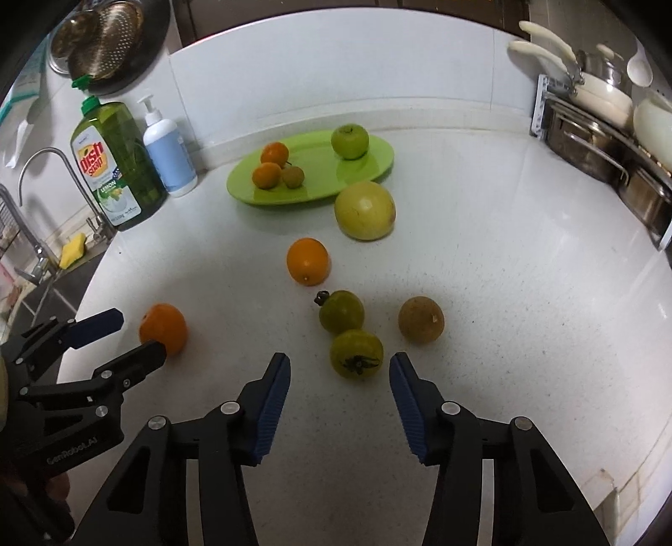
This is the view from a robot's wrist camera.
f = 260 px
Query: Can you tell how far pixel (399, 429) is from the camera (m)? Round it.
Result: Approx. 0.13 m.
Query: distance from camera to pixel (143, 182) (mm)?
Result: Approx. 296 mm.
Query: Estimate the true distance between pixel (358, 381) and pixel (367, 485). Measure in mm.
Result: Approx. 64 mm.
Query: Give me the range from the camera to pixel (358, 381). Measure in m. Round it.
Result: Approx. 0.15 m.
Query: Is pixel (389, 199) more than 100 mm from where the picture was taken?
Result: Yes.
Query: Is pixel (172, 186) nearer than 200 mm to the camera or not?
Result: No.
